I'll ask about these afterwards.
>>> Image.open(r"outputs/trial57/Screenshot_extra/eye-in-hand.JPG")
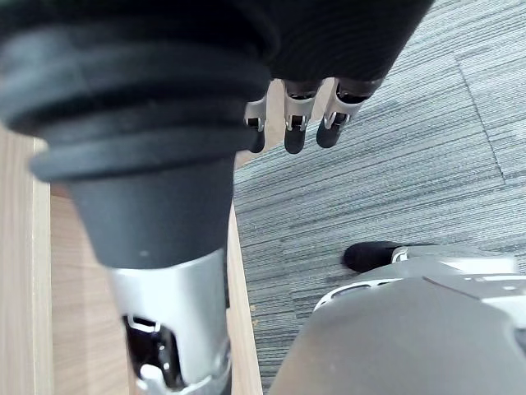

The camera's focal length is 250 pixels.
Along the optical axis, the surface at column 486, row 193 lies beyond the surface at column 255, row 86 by 0.441 metres.
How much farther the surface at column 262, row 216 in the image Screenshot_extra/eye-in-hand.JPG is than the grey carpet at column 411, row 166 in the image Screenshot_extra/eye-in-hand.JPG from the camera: 0.132 metres.
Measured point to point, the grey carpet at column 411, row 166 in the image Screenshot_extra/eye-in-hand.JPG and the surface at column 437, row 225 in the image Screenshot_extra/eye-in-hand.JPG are 0.142 metres apart.
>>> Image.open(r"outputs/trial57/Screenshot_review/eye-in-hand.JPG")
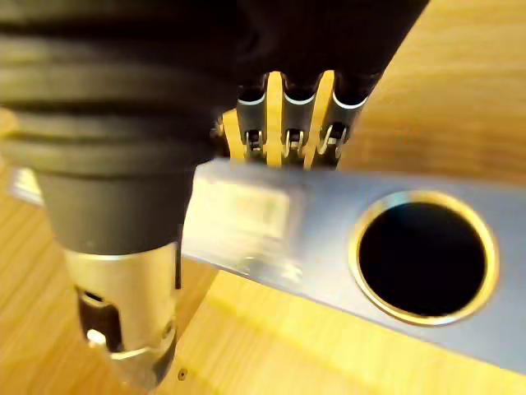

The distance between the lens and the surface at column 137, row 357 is 0.077 metres.
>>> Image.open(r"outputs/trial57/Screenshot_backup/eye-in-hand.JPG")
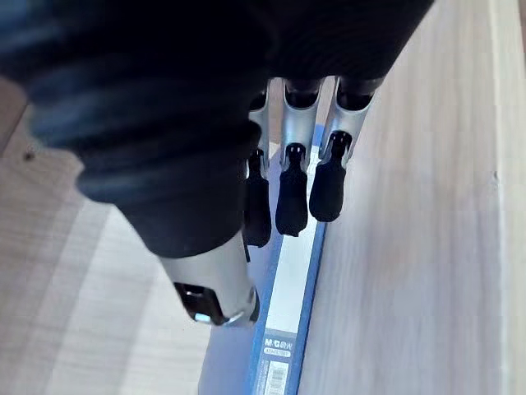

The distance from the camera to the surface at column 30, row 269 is 0.311 metres.
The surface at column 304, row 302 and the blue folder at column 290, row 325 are 0.022 metres apart.
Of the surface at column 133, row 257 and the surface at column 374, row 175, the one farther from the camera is the surface at column 133, row 257.
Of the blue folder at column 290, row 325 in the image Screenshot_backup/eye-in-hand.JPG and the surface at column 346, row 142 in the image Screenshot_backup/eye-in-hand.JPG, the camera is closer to the surface at column 346, row 142 in the image Screenshot_backup/eye-in-hand.JPG.
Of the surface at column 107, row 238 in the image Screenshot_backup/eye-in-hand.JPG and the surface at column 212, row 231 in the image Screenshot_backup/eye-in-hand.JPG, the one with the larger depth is the surface at column 107, row 238 in the image Screenshot_backup/eye-in-hand.JPG.
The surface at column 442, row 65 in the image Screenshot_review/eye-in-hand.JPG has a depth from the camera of 0.167 metres.
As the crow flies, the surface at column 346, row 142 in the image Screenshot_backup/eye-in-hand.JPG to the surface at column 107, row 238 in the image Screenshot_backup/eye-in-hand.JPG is 0.340 metres.
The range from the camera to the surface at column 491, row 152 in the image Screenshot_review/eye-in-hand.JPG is 0.169 metres.
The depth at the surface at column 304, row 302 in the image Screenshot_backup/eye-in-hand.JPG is 0.218 metres.
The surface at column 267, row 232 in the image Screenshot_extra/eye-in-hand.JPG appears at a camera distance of 0.681 metres.
